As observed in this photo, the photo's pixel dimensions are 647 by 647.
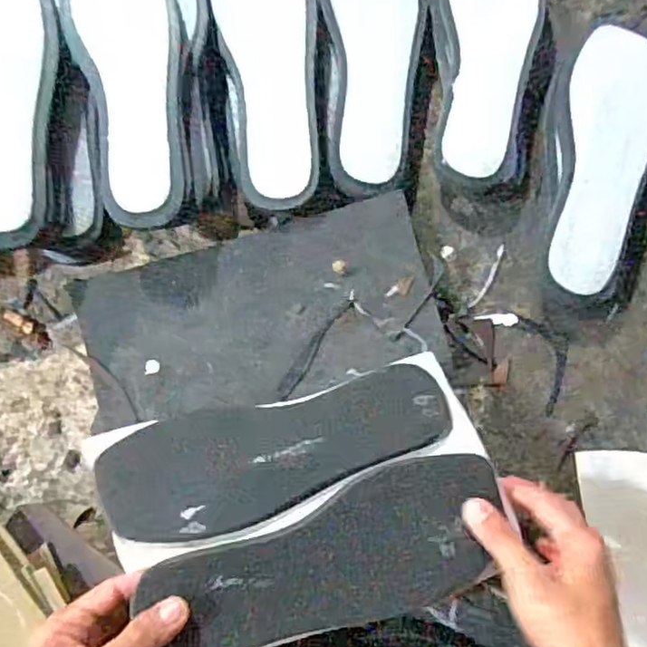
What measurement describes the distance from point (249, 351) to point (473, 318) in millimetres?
192

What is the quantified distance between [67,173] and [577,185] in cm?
41.9

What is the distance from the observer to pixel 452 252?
559mm

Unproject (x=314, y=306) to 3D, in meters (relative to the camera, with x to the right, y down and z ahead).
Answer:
(-0.008, -0.013, 0.536)

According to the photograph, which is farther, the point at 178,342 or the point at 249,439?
the point at 178,342

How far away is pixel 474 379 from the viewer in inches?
20.90

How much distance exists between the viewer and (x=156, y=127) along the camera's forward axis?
0.517 metres

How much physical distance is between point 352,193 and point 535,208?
0.157 m

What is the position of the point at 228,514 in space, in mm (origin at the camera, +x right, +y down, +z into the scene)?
(-65, 130, 421)

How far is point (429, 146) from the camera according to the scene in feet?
1.832

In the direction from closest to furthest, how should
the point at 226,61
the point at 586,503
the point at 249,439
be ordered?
the point at 249,439 < the point at 586,503 < the point at 226,61

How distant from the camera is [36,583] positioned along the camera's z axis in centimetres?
46.5

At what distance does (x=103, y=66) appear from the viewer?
0.525m

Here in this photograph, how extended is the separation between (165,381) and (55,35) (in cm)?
28.9

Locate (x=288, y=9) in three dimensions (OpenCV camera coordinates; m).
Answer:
(-0.030, -0.259, 0.559)

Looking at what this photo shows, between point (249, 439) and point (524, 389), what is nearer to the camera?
point (249, 439)

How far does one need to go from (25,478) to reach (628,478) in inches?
19.27

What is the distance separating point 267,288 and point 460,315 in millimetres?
165

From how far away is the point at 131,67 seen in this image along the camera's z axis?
52.5 cm

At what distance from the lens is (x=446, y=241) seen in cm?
56.0

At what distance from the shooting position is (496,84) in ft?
1.850

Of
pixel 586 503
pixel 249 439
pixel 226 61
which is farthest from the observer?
pixel 226 61

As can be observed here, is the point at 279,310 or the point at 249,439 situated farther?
the point at 279,310
